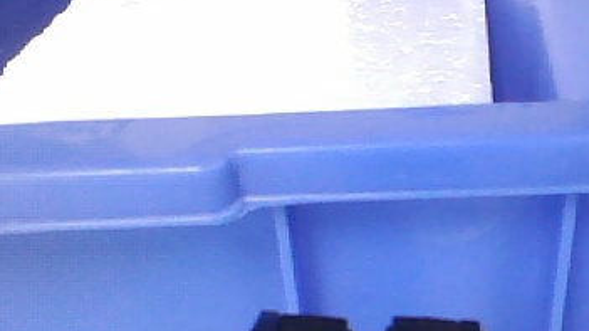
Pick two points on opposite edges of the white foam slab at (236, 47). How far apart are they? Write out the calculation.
Physical span ≈ 25.2 cm
Edge pixels: (16, 56), (487, 38)
Span in pixels = sqrt((487 - 16)^2 + (56 - 38)^2) = 471 px
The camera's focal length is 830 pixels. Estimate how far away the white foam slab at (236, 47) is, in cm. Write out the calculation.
Depth = focal length * physical span / span in pixels = 830 * 25.2 / 471 = 44.4 cm
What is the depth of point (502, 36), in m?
0.42
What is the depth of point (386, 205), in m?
0.20
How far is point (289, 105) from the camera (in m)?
0.39
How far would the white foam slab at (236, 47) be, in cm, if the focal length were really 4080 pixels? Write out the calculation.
Depth = focal length * physical span / span in pixels = 4080 * 25.2 / 471 = 218.3 cm
